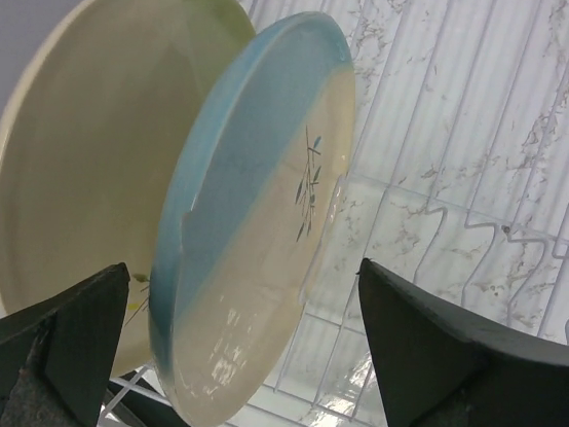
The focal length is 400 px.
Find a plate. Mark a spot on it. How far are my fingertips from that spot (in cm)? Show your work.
Where the fingertips would meet: at (241, 273), depth ≈ 14.9 cm
Plate: at (251, 208), depth ≈ 17.7 cm
Forward = object depth - fingertip depth = 17.7 - 14.9 = 2.8 cm
Right of the fingertips ≈ 0.4 cm
Down from the fingertips ≈ -2.5 cm
Distance = sqrt(forward^2 + right^2 + down^2) = sqrt(2.8^2 + 0.4^2 + (-2.5)^2) = 3.8 cm
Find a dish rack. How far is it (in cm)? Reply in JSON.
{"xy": [456, 201], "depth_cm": 31.1}
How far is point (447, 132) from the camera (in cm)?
31.4
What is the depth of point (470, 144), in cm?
31.2
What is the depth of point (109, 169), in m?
0.17
